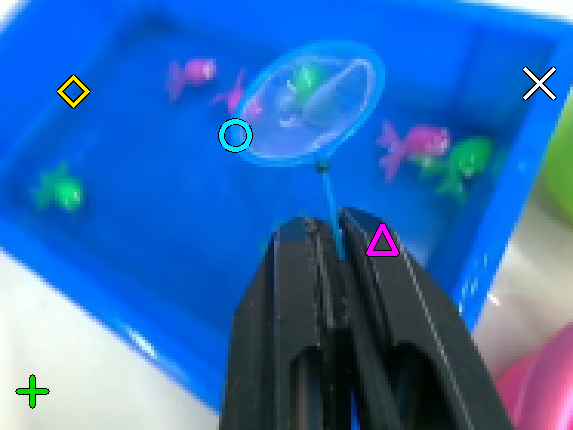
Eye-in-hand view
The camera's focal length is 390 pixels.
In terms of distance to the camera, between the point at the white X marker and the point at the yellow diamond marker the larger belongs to the point at the yellow diamond marker.
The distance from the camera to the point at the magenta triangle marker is 2.8 inches.
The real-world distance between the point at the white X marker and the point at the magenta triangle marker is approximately 5.2 inches.
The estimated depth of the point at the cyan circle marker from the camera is 7.5 inches.
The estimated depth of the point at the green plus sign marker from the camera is 8.3 inches.
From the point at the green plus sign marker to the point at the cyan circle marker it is 7.0 inches.
